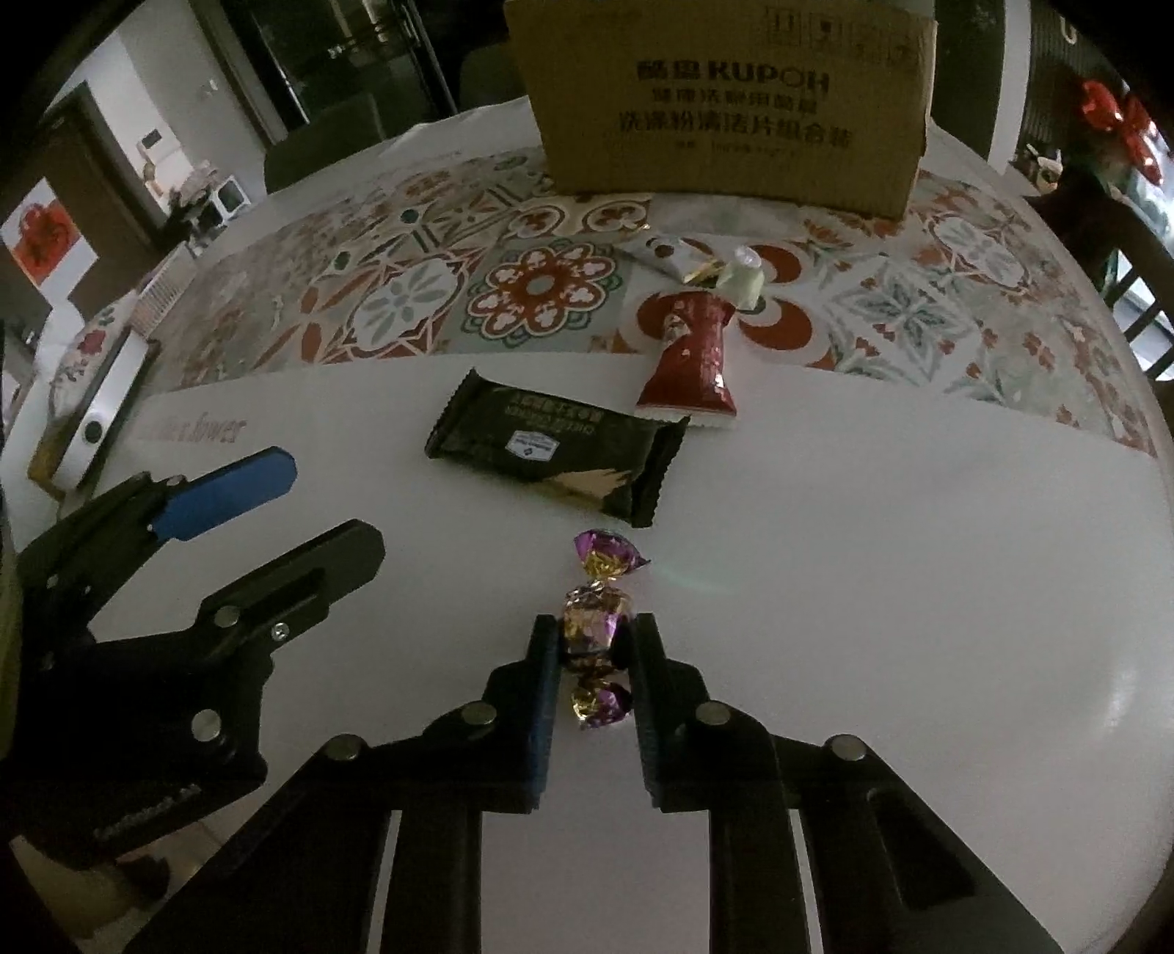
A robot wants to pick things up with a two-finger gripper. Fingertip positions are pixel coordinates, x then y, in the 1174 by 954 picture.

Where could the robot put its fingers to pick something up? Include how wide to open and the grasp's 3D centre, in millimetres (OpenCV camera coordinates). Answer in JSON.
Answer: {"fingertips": [[539, 517], [606, 402]], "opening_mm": 50, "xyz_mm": [-7, -17, 154]}

